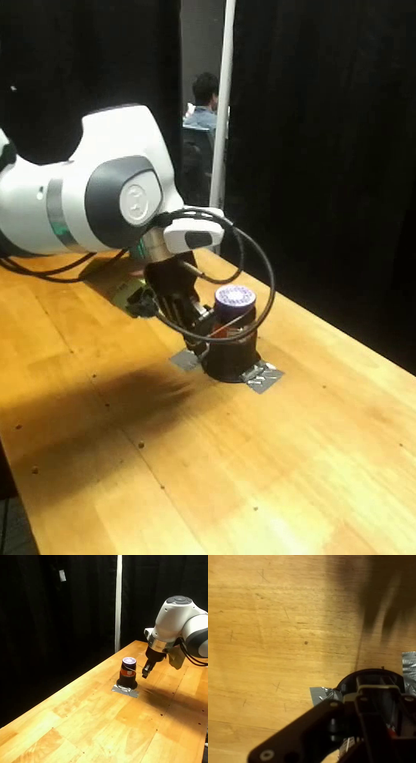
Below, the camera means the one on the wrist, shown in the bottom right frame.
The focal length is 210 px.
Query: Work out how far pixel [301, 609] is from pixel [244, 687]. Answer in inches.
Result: around 6.0 inches
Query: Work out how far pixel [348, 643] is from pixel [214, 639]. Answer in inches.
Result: around 6.5 inches
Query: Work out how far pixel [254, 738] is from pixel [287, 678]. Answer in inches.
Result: around 6.3 inches
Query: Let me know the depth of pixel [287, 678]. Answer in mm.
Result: around 283 millimetres
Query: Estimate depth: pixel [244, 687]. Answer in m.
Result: around 0.311 metres
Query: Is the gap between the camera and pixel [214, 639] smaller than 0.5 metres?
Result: yep
